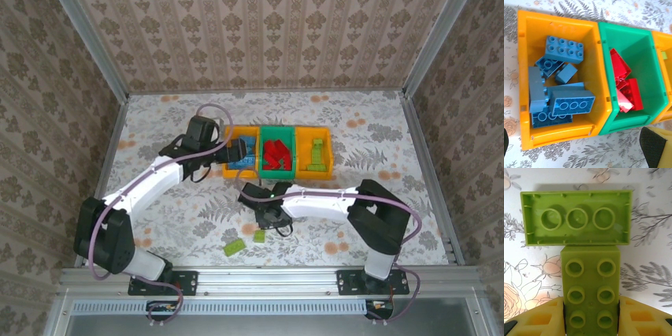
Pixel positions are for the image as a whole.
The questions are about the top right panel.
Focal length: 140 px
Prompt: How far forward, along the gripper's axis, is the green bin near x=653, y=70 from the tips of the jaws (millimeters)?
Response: 166 mm

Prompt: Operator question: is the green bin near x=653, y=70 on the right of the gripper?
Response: yes

